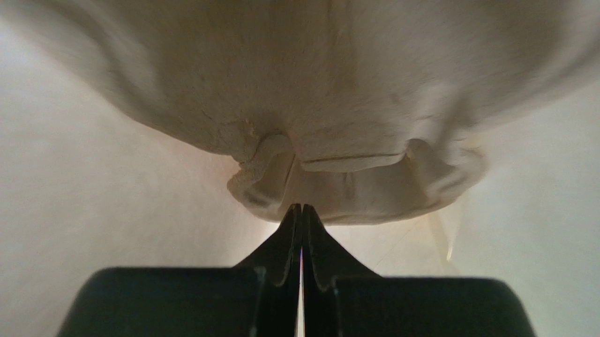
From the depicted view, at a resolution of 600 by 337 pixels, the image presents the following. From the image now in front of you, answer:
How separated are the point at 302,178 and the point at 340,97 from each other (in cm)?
5.3

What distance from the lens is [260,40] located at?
128 millimetres

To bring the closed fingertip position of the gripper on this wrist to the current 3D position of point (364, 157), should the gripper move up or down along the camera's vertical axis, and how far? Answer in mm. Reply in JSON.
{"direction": "up", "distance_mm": 26}

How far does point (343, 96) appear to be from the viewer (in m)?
0.139

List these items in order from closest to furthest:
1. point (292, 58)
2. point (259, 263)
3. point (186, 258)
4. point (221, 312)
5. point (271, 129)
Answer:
point (221, 312) → point (259, 263) → point (292, 58) → point (271, 129) → point (186, 258)

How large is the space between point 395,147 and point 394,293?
0.432 ft

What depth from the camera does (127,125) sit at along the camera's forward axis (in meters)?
0.184

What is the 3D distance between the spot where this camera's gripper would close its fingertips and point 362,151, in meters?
0.043

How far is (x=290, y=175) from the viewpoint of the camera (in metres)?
0.171

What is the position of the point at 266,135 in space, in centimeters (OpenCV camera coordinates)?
(-2.0, -1.9, 15.8)

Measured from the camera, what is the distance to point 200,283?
0.032 meters

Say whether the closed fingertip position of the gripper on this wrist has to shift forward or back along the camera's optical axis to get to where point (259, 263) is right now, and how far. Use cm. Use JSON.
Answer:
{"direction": "back", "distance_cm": 7.2}

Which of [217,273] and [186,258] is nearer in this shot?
[217,273]

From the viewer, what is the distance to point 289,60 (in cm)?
13.2

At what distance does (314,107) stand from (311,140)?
0.059 ft

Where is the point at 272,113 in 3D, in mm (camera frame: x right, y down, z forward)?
(-15, -29, 149)

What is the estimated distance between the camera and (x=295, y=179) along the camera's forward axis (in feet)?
0.562

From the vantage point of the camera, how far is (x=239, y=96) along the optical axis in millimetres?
145

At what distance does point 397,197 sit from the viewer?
0.568ft

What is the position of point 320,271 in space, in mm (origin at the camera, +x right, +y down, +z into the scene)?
(4, 23, 70)

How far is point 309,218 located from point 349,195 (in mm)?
61

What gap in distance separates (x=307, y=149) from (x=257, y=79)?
4.2 cm

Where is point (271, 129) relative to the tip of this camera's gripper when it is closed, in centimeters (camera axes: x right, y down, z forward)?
(-1.6, -4.0, 0.7)

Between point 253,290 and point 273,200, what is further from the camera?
point 273,200

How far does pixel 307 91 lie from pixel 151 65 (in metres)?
0.074

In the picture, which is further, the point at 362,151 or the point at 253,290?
the point at 362,151

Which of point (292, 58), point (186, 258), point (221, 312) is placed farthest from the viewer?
point (186, 258)
